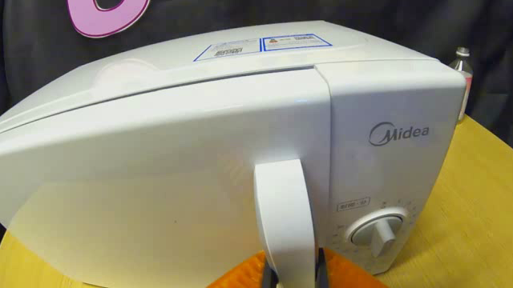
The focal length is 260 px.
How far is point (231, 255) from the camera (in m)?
0.149
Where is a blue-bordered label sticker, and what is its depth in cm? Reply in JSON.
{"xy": [266, 46], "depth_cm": 15.3}
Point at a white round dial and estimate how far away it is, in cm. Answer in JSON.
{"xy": [378, 233], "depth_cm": 14.5}
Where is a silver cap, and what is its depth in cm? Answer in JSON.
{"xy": [463, 53], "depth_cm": 39.8}
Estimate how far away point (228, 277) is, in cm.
10.3
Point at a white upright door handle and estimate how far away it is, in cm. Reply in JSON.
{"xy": [286, 229], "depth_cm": 9.6}
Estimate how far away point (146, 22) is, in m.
0.410
